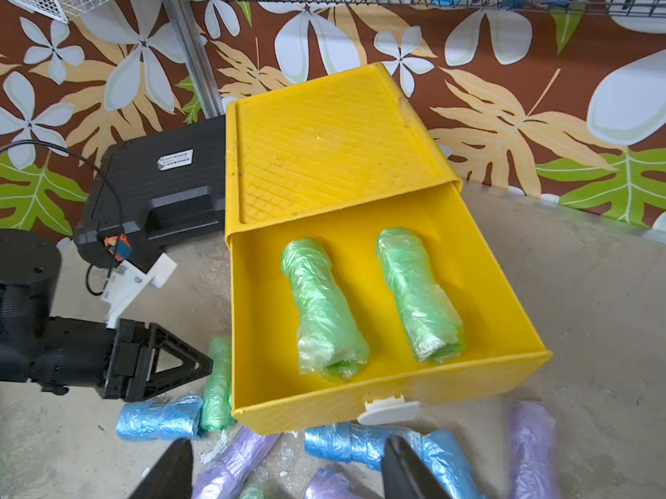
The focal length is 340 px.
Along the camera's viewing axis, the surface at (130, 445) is 38 cm out.
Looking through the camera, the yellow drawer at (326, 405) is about 21 cm away.
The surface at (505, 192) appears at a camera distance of 60 cm.
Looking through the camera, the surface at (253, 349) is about 25 cm away.
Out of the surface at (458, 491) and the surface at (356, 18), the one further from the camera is the surface at (356, 18).
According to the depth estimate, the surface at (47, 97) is 55 cm from the camera.
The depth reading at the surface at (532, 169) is 57 cm.
